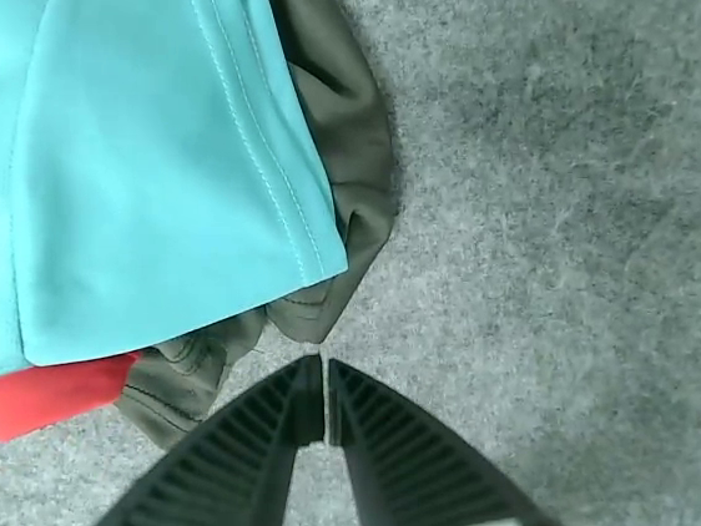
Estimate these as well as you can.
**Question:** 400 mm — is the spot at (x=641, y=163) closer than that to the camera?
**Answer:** Yes

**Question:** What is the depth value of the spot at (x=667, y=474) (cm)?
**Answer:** 24.5 cm

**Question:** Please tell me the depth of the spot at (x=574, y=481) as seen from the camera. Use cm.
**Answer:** 24.8 cm

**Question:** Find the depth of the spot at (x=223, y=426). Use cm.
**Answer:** 10.0 cm

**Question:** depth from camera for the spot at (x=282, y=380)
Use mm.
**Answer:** 116 mm

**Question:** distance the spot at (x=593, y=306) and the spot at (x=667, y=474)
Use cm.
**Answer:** 8.6 cm

